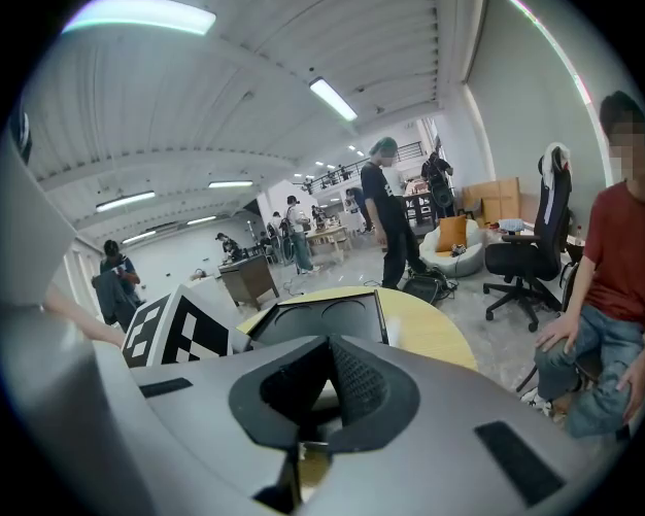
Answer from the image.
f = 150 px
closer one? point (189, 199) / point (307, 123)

point (307, 123)

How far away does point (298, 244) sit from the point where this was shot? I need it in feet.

11.4

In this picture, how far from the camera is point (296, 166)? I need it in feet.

14.0

